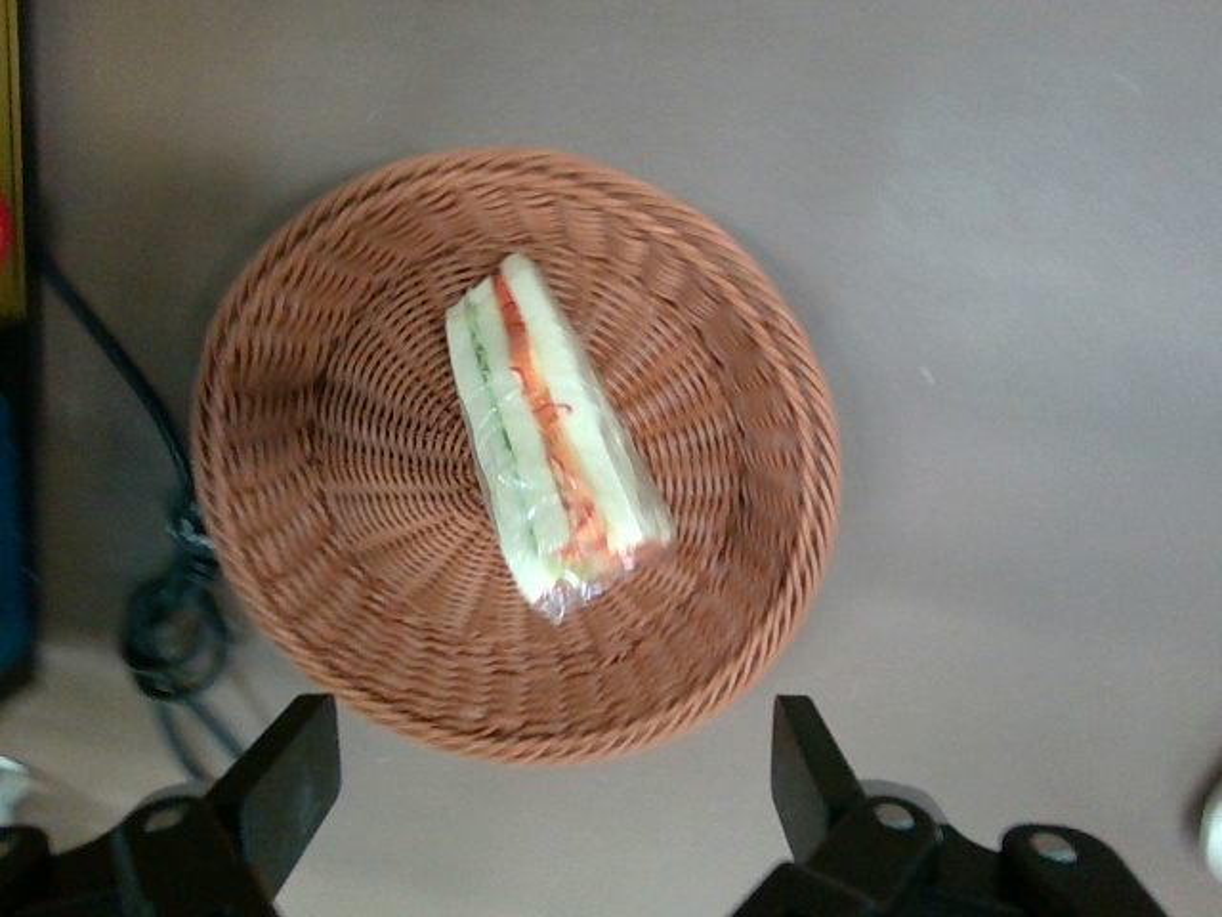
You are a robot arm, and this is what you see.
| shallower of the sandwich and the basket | the sandwich |
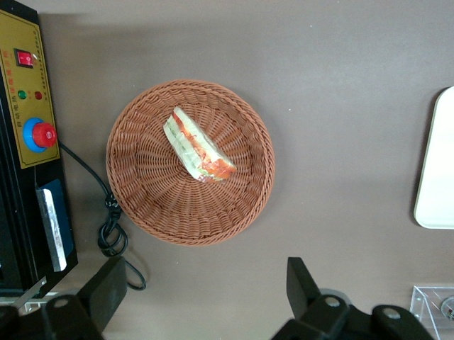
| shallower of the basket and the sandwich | the sandwich |
